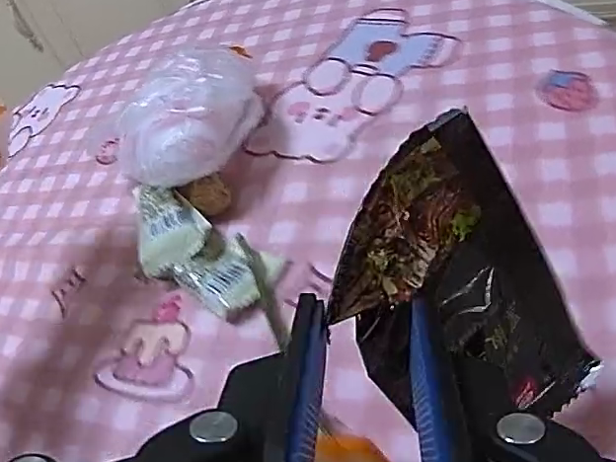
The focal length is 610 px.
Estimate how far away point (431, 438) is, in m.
0.083
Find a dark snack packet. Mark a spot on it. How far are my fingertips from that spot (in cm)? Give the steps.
Where the fingertips would meet: at (372, 327), depth ≈ 12.9 cm
Dark snack packet: at (442, 225), depth ≈ 13.8 cm
Forward = object depth − fingertip depth = 13.8 − 12.9 = 0.9 cm
Right of the fingertips ≈ 1.6 cm
Down from the fingertips ≈ -2.1 cm
Distance = √(forward² + right² + down²) = √(0.9² + 1.6² + (-2.1)²) = 2.8 cm
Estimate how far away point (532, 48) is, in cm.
31.7
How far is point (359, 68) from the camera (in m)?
0.350
